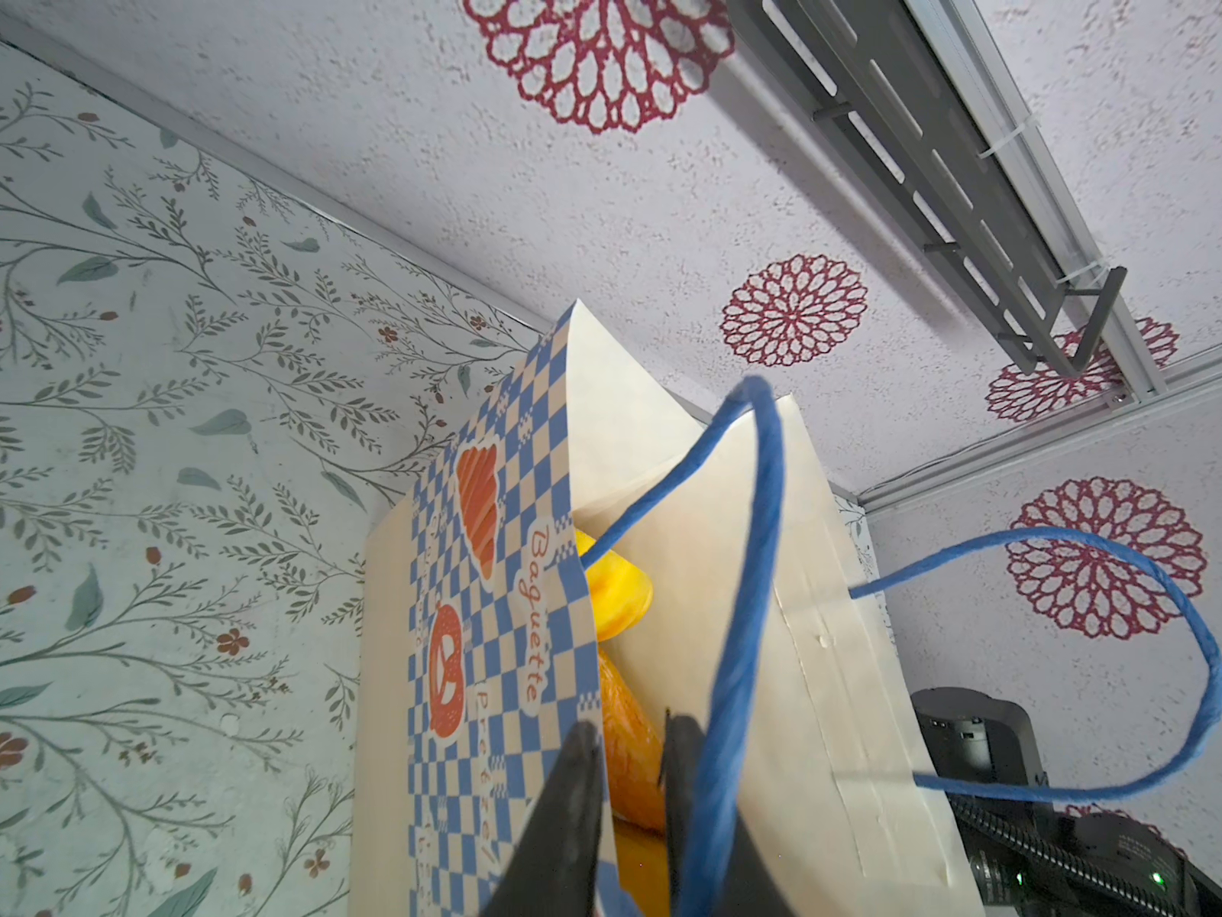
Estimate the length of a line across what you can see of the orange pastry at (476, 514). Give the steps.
Physical size ≈ 5.0 cm
Opposite edges: (476, 446), (477, 564)
Size in pixels = √((477 − 476)² + (564 − 446)²) = 118 px
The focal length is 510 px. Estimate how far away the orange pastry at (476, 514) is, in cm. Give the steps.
Depth = focal length × physical size / size in pixels = 510 × 5.0 / 118 = 21.6 cm
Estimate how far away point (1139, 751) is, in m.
0.62
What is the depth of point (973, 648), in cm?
78.3
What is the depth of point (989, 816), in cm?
30.8
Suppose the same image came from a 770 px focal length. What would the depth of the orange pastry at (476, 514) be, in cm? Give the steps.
Depth = focal length × physical size / size in pixels = 770 × 5.0 / 118 = 32.6 cm
